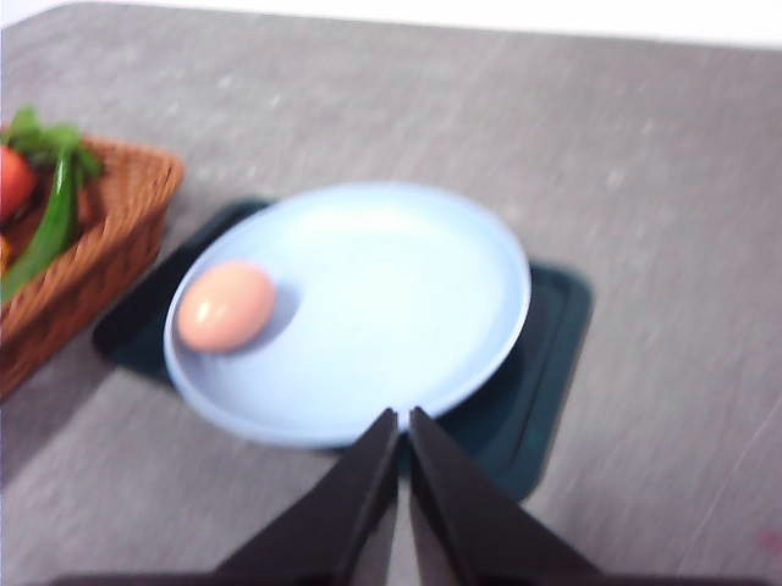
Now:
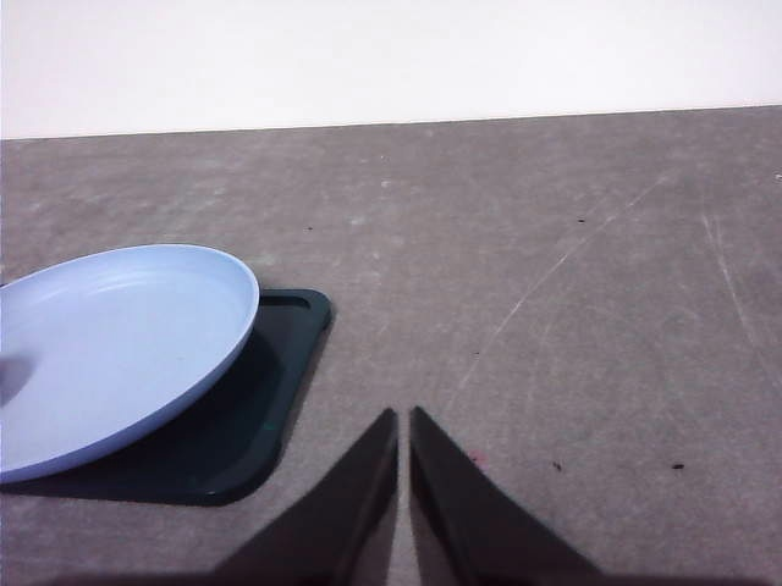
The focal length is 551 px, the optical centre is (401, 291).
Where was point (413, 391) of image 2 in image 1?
[694, 429]
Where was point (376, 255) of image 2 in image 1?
[641, 231]
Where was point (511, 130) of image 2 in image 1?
out of view
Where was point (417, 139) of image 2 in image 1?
[686, 68]
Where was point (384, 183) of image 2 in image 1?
[646, 128]
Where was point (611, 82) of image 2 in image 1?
out of view
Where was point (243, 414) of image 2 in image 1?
[505, 411]
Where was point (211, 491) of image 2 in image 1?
hidden
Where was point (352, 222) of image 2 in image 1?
[609, 178]
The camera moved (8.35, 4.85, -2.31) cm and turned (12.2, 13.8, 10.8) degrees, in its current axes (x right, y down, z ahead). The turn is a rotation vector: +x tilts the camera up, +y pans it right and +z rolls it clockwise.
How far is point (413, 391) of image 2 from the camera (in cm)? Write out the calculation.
Match in image 1: (694, 429)
Lens distortion: small
With the camera's turn undone = (694, 429) rotated by (-12.2, -13.8, -10.8) degrees = (584, 496)
Shift in x = 584 − 413 = 171 px
Pixels from centre = 584 − 401 = 183 px
Depth = (focal length × move right − pixels from centre × move ahead) / shift = (551 × 8.35 − 183 × (-2.31)) / 171 = (4600.85 − (-422.73)) / 171 = 5023.58 / 171 = 29.4 cm
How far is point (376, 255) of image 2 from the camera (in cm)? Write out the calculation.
Match in image 1: (641, 231)
Lens distortion: small
With the camera's turn undone = (641, 231) rotated by (-12.2, -13.8, -10.8) degrees = (491, 320)
Shift in x = 491 − 376 = 115 px
Pixels from centre = 491 − 401 = 90 px
Depth = (focal length × move right − pixels from centre × move ahead) / shift = (551 × 8.35 − 90 × (-2.31)) / 115 = (4600.85 − (-207.9)) / 115 = 4808.75 / 115 = 41.8 cm
